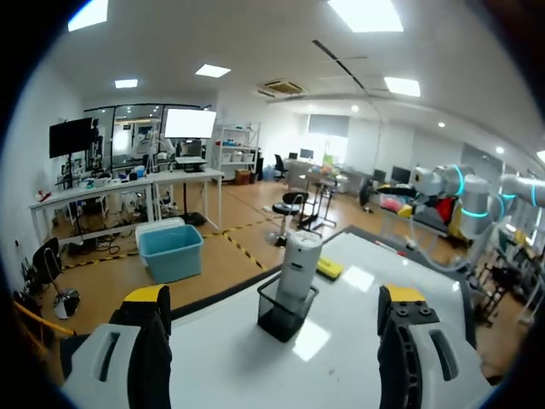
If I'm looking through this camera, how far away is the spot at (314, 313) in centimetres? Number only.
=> 34
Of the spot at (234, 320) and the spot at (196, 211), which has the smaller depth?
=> spot at (234, 320)
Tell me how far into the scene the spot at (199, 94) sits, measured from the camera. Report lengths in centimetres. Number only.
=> 409
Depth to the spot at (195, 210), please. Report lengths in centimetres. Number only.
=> 277
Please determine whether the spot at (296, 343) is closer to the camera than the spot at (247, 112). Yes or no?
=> yes
